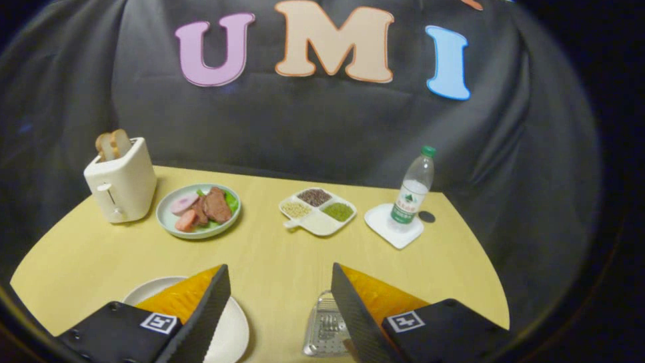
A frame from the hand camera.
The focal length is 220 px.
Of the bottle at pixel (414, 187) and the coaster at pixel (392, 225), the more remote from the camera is the coaster.
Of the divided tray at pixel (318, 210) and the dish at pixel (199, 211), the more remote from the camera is the divided tray.
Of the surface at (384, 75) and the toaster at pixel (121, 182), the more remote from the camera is the surface at (384, 75).
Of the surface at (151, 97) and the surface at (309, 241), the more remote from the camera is the surface at (151, 97).
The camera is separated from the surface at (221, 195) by 501 mm.
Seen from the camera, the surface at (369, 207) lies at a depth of 581 mm.
